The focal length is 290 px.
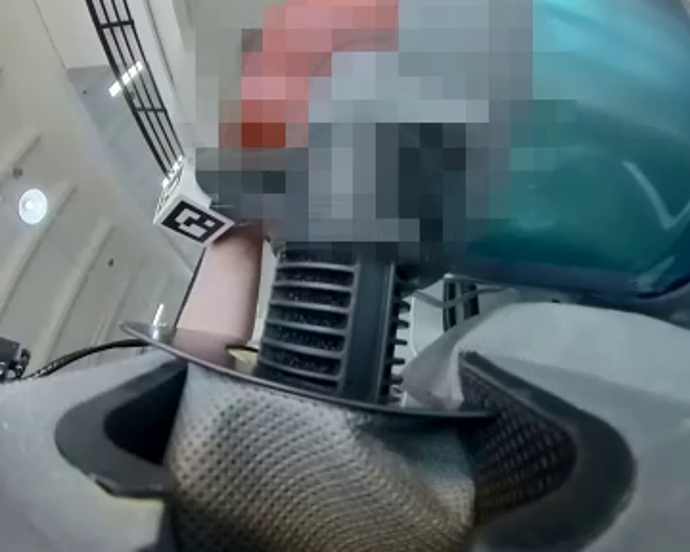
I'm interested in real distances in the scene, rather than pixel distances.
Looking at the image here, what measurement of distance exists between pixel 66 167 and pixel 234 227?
6777 mm

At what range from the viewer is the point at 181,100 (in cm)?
277.2

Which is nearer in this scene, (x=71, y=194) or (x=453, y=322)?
(x=453, y=322)

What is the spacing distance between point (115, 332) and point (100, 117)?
5.277m

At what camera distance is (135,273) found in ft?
22.449

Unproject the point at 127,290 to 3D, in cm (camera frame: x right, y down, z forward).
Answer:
(-568.9, 61.1, 669.6)

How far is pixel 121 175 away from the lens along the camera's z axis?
14.898ft

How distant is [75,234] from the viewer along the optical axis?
4.854 meters

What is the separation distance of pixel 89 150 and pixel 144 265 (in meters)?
3.982

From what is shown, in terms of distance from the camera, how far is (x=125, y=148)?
15.569 ft

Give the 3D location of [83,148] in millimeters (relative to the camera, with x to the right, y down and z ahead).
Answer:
(-4681, -2014, 3728)

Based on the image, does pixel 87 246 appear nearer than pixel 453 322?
No

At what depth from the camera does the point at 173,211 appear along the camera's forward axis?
0.886 feet

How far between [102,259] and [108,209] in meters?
1.250

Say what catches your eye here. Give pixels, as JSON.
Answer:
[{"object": "ribbed black inlet", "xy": [328, 321]}, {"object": "dust bag", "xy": [315, 505]}, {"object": "teal clear bin", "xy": [620, 121]}]

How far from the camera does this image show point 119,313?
6537 mm

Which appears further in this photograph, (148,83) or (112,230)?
(112,230)

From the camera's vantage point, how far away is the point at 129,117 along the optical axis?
4589 mm
